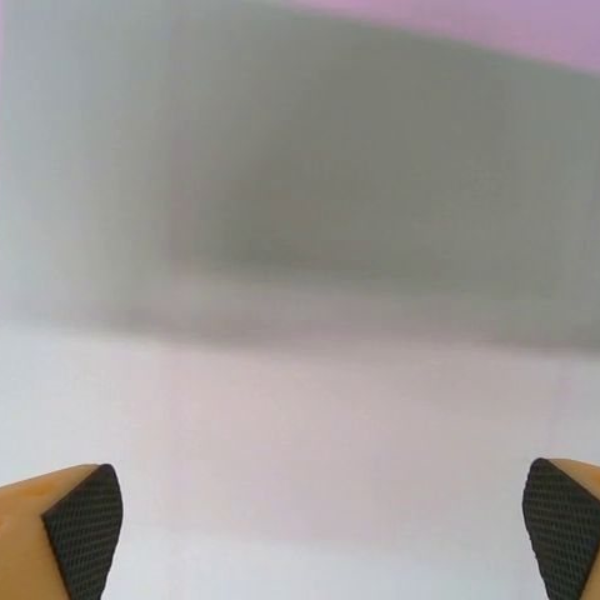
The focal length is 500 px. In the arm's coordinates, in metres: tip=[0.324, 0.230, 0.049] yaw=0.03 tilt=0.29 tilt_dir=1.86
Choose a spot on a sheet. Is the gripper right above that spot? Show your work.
Sheet: pixel (336, 413)
Spot straight below the gripper: (331, 405)
Offset right in the image: about 0.002 m
Offset up in the image: about -0.003 m
Image right, in the arm's axes = (cos(yaw), sin(yaw)) = (cos(0.03), sin(0.03)) = (1.000, 0.030)
Image up, in the arm's axes = (-sin(yaw), cos(yaw)) = (-0.030, 1.000)
Move = offset right * image right + offset up * image up = 0.002 * (1.000, 0.030) + (-0.003) * (-0.030, 1.000) = (0.002, -0.003) m
Goal = tip + move = (0.324, 0.230) + (0.002, -0.003) = (0.326, 0.227) m
Length of the move = sqrt(0.002^2 + (-0.003)^2) = 0.004 m
Lined up (within 0.02 m)? 0.004 < 0.02, so yes
